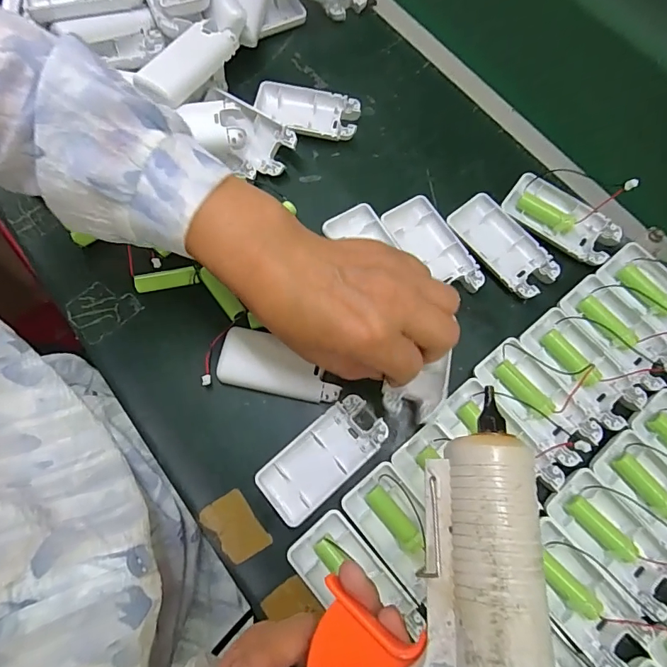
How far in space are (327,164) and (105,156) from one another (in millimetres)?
214

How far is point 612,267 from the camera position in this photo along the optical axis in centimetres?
36.0

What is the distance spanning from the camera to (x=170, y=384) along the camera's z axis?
34.2 cm

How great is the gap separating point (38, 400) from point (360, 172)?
1.007 ft

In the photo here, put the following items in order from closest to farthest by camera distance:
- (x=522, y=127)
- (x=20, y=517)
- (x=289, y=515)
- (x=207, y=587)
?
(x=20, y=517), (x=289, y=515), (x=207, y=587), (x=522, y=127)

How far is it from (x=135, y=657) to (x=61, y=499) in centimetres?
8.3

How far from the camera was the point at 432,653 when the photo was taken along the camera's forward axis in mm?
180

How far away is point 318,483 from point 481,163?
1.015ft

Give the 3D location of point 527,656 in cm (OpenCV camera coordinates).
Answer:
(7.3, 12.1, 16.5)

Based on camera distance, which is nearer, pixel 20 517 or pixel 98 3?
pixel 20 517

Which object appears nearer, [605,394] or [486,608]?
[486,608]

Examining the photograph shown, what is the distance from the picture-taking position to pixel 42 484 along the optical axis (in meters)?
0.224

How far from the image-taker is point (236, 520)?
311mm

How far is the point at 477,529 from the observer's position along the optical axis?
7.24 inches

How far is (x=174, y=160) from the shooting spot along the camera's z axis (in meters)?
0.241

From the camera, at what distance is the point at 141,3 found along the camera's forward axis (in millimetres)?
400

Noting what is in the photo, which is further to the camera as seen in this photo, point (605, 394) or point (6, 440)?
point (605, 394)

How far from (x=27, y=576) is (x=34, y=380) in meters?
0.098

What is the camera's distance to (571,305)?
35.1cm

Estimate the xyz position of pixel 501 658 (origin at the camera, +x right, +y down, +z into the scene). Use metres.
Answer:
(0.063, 0.121, 0.165)

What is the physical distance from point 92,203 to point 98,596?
199 mm

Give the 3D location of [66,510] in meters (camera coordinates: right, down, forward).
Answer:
(-0.133, 0.089, 0.220)

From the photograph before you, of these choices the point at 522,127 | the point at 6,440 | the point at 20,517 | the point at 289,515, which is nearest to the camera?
the point at 20,517
